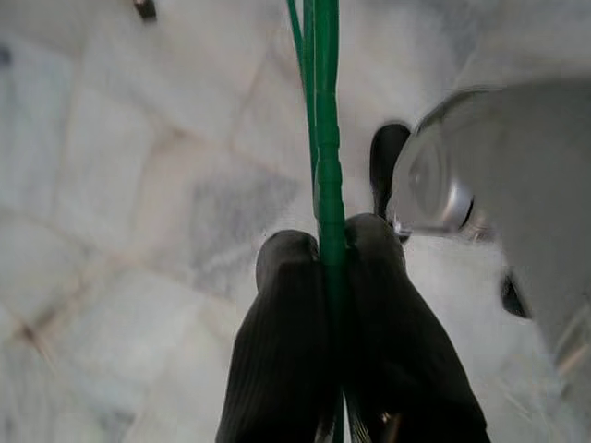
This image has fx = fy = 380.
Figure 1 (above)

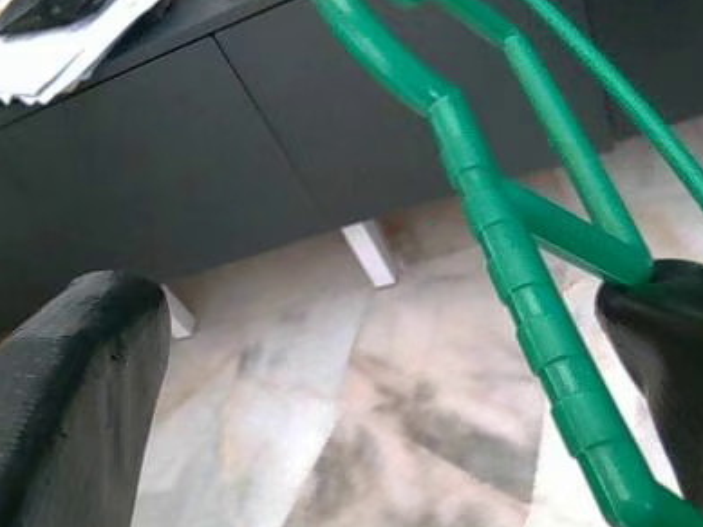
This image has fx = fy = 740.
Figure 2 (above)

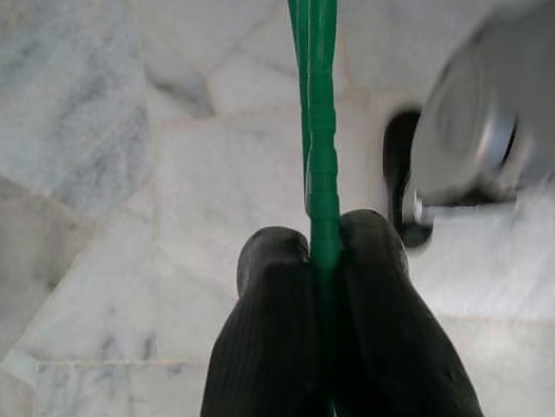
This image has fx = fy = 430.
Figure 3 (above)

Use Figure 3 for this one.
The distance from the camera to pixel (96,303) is 0.690m.
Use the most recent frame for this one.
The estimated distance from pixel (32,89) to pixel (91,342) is 0.405m.
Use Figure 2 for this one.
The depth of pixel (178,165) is 0.927m.
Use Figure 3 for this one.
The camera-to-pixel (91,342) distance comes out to 0.702m.
